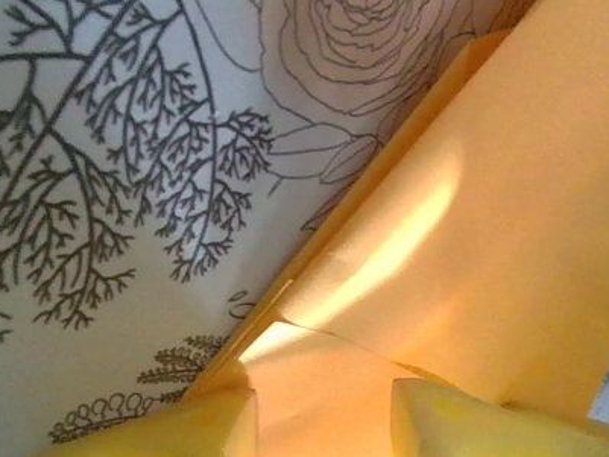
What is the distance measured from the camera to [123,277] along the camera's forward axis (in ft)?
0.230

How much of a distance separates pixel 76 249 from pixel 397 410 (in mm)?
51

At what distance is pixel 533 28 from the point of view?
0.095 meters

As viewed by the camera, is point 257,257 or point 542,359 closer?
point 257,257

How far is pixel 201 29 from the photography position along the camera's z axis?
6.2 cm

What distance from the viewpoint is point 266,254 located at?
0.084m

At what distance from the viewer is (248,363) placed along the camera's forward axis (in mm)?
89

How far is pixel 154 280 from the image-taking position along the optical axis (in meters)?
0.073

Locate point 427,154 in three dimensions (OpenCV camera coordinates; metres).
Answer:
(0.019, -0.012, 0.092)

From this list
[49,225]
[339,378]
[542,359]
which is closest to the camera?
[49,225]

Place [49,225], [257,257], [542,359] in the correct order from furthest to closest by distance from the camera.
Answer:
[542,359], [257,257], [49,225]

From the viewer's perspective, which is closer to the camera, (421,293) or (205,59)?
(205,59)

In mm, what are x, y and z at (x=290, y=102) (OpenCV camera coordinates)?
(-2, -16, 74)

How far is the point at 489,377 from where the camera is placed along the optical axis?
138mm

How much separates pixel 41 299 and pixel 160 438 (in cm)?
2.3

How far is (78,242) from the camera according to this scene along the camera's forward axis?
6.4cm

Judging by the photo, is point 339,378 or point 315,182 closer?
point 315,182

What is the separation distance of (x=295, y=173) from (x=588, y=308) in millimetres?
110

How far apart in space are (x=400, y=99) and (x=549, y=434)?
49 mm

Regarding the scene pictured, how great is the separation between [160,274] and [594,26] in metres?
0.089

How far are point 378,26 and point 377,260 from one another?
0.037 metres

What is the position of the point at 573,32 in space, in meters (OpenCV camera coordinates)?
(0.048, -0.035, 0.103)

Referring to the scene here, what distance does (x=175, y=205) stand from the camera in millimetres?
70
